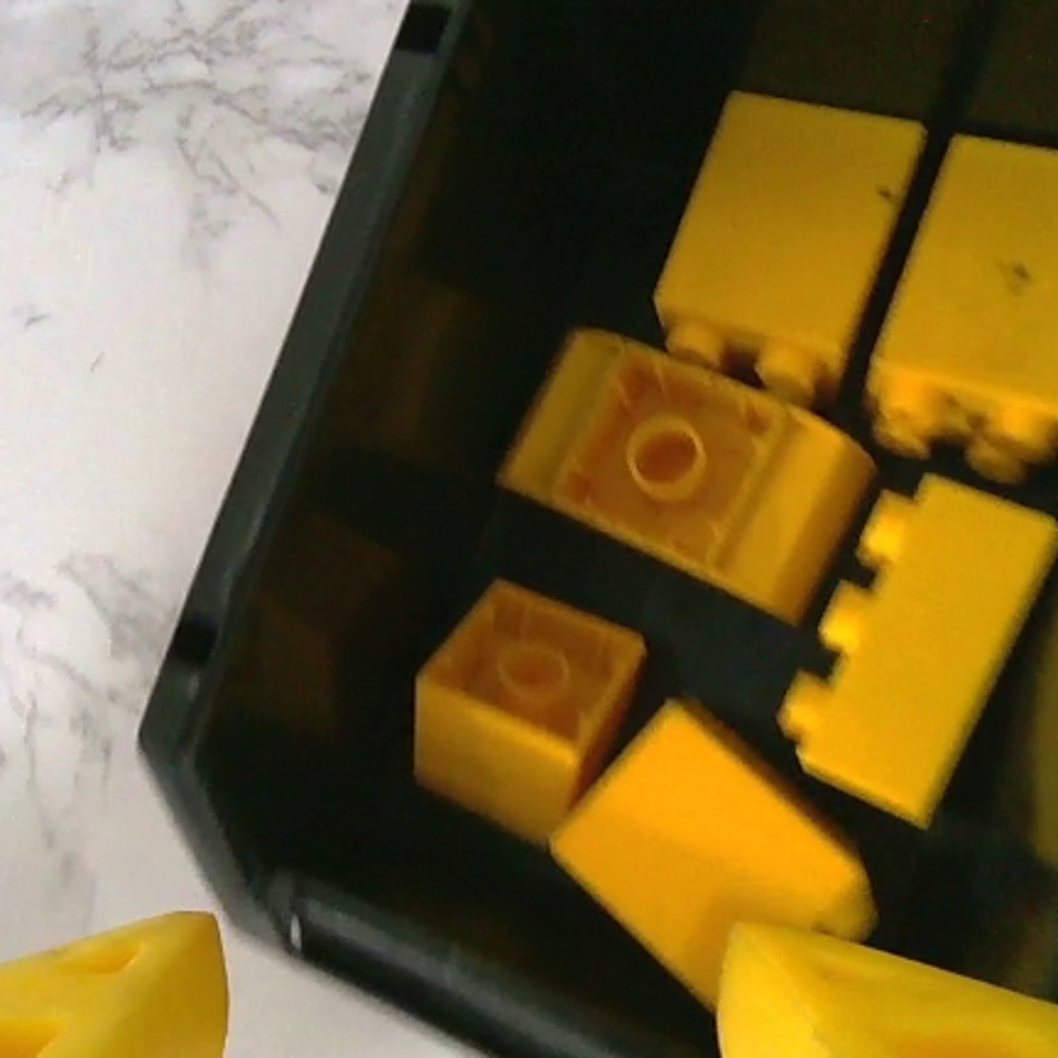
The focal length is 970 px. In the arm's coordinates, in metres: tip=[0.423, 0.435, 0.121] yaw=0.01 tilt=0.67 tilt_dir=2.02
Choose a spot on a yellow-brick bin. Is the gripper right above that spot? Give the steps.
Yellow-brick bin: pixel (263, 637)
Spot straight below the gripper: (607, 883)
Offset right in the image ≈ -0.041 m
Offset up in the image ≈ 0.036 m
Image right, in the arm's axes = (cos(yaw), sin(yaw)) = (cos(0.01), sin(0.01)) = (1.000, 0.010)
Image up, in the arm's axes = (-sin(yaw), cos(yaw)) = (-0.010, 1.000)
Move = offset right × image right + offset up × image up = -0.041 × (1.000, 0.010) + 0.036 × (-0.010, 1.000) = (-0.041, 0.036) m
Target = tip + move = (0.423, 0.435) + (-0.041, 0.036) = (0.382, 0.471) m
Length of the move = √((-0.041)² + 0.036²) = 0.055 m
Lined up (within 0.02 m)? 0.055 ≥ 0.02, so no
